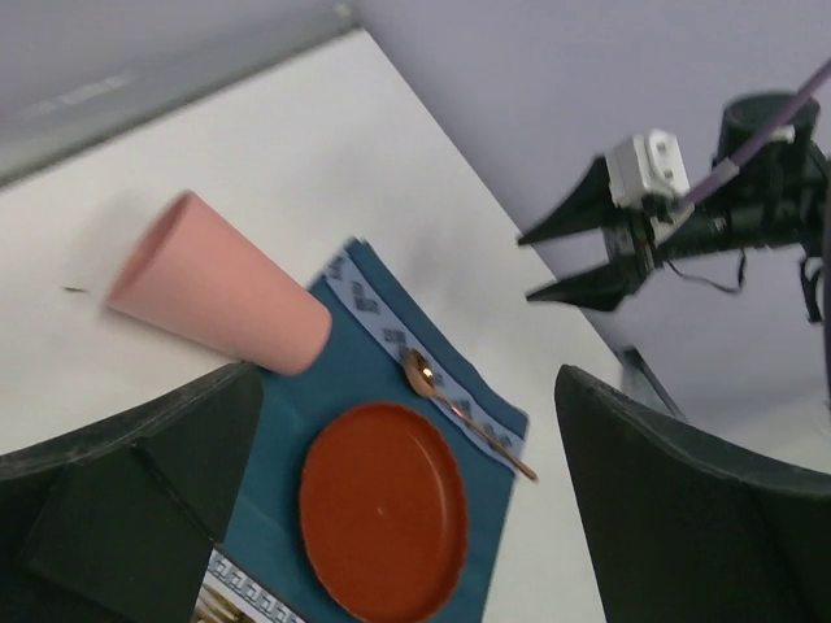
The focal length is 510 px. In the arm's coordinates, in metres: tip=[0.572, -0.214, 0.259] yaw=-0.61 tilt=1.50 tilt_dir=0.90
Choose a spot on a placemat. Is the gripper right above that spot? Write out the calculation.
Placemat: at (356, 370)
Where the gripper would land: (137, 504)
Gap right in the image ≈ 0.148 m
Gap up in the image ≈ 0.145 m
Image right, in the arm's axes = (cos(yaw), sin(yaw)) = (cos(-0.61), sin(-0.61)) = (0.820, -0.573)
Image up, in the arm's axes = (-sin(yaw), cos(yaw)) = (0.573, 0.820)
Move = gap right · image right + gap up · image up = 0.148 · (0.820, -0.573) + 0.145 · (0.573, 0.820) = (0.204, 0.034) m
Target = tip + move = (0.572, -0.214) + (0.204, 0.034) = (0.776, -0.180) m
Length of the move = √(0.204² + 0.034²) = 0.207 m
Lined up (within 0.02 m)? 0.207 ≥ 0.02, so no
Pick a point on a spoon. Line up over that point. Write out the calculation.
Spoon: at (417, 369)
Where the gripper would land: (137, 504)
Gap right in the image ≈ 0.207 m
Gap up in the image ≈ 0.162 m
Image right, in the arm's axes = (cos(yaw), sin(yaw)) = (cos(-0.61), sin(-0.61)) = (0.820, -0.573)
Image up, in the arm's axes = (-sin(yaw), cos(yaw)) = (0.573, 0.820)
Move = gap right · image right + gap up · image up = 0.207 · (0.820, -0.573) + 0.162 · (0.573, 0.820) = (0.263, 0.014) m
Target = tip + move = (0.572, -0.214) + (0.263, 0.014) = (0.835, -0.200) m
Length of the move = √(0.263² + 0.014²) = 0.263 m
Lined up before moving (within 0.02 m)? 0.263 ≥ 0.02, so no
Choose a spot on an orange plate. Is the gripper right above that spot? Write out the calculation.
Orange plate: at (382, 489)
Where the gripper would land: (137, 504)
Gap right in the image ≈ 0.185 m
Gap up in the image ≈ 0.045 m
Image right, in the arm's axes = (cos(yaw), sin(yaw)) = (cos(-0.61), sin(-0.61)) = (0.820, -0.573)
Image up, in the arm's axes = (-sin(yaw), cos(yaw)) = (0.573, 0.820)
Move = gap right · image right + gap up · image up = 0.185 · (0.820, -0.573) + 0.045 · (0.573, 0.820) = (0.177, -0.069) m
Target = tip + move = (0.572, -0.214) + (0.177, -0.069) = (0.749, -0.283) m
Length of the move = √(0.177² + (-0.069)²) = 0.190 m
Lined up (within 0.02 m)? 0.190 ≥ 0.02, so no
